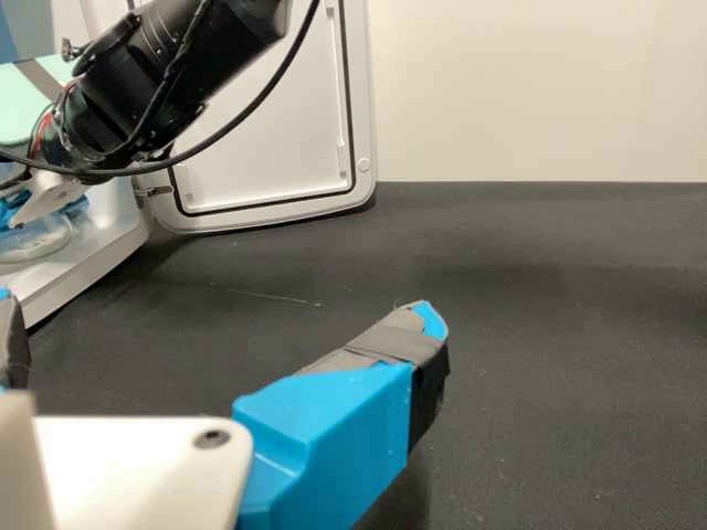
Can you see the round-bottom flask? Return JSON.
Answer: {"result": false}
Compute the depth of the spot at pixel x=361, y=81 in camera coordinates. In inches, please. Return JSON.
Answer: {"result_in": 22.4}
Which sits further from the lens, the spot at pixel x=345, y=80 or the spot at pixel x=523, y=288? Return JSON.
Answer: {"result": "spot at pixel x=345, y=80"}
